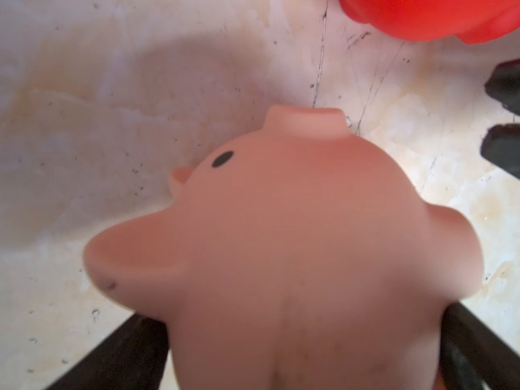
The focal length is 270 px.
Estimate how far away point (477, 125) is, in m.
0.18
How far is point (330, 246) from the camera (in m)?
0.07
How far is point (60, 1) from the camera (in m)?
0.12
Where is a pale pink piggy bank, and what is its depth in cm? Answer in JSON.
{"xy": [327, 289], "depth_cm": 6.5}
